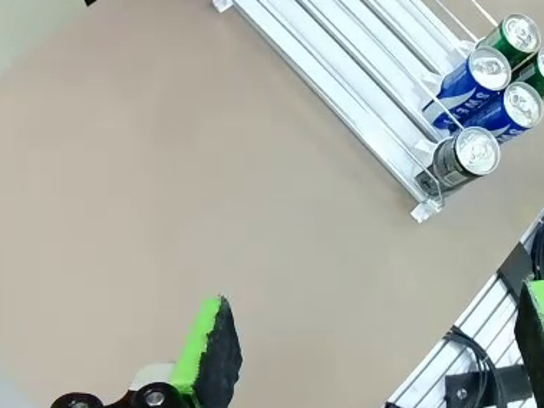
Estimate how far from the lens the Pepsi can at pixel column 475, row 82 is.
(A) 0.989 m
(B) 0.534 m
(B)
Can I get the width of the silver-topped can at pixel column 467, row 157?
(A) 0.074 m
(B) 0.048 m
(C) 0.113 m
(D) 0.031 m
(B)
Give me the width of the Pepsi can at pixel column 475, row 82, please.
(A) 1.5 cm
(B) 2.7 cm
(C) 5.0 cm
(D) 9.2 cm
(C)
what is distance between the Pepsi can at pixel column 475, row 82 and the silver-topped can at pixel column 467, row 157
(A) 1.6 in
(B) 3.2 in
(B)
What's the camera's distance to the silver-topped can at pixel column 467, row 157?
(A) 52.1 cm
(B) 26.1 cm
(A)
